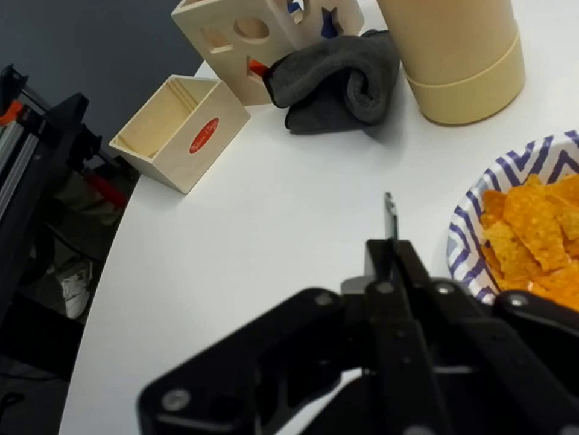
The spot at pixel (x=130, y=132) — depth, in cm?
61.1 cm from the camera.
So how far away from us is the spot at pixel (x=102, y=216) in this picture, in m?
About 1.976 m.
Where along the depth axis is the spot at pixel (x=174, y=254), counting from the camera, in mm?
That's 489 mm.
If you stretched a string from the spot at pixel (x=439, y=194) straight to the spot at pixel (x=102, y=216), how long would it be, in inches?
~73.8 in
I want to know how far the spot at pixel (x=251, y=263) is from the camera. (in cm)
41.9 cm or so.
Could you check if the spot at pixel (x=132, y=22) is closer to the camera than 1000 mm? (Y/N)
N.
